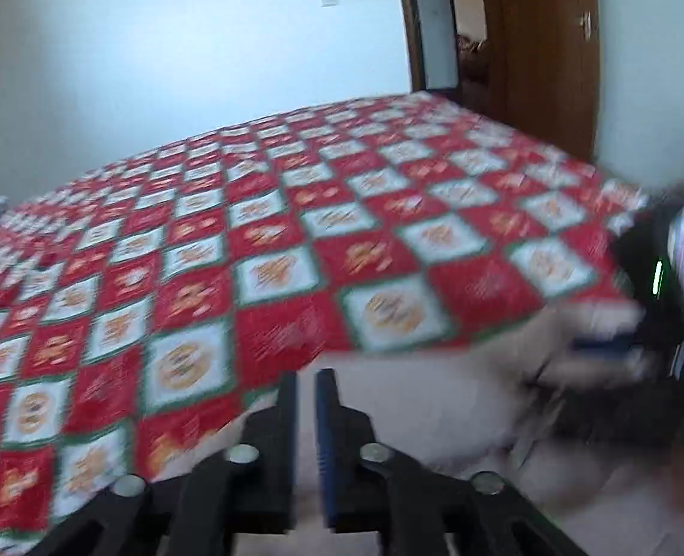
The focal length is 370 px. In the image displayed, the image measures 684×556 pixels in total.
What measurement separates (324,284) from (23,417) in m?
0.35

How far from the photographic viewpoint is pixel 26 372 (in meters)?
0.30

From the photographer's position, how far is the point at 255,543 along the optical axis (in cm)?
16.0

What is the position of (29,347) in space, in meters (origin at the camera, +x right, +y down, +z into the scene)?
(-0.387, 0.087, 0.332)

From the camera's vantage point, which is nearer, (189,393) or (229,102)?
(189,393)

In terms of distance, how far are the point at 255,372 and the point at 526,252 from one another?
31.1 cm

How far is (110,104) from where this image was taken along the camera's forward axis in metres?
1.51

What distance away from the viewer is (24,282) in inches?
18.02

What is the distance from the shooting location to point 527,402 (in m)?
0.21

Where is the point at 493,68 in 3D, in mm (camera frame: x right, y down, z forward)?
(1140, -1510, 2224)

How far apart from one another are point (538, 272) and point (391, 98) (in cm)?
89.7

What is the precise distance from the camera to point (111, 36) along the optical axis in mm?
1318

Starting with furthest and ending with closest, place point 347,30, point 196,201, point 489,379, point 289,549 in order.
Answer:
point 347,30
point 196,201
point 489,379
point 289,549

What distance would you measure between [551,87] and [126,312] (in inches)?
96.53

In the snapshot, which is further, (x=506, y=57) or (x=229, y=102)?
(x=506, y=57)

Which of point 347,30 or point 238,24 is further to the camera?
point 347,30

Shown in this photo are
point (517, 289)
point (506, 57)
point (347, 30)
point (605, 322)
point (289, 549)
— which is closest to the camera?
point (289, 549)

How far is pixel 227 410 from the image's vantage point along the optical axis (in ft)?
0.86

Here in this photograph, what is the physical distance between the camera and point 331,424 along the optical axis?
8.7cm

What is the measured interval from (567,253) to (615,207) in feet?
0.62

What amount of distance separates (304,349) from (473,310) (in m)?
0.16

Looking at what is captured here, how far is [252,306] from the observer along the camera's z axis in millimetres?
347

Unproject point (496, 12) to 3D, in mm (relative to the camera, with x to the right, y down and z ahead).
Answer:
(1115, -1801, 1893)
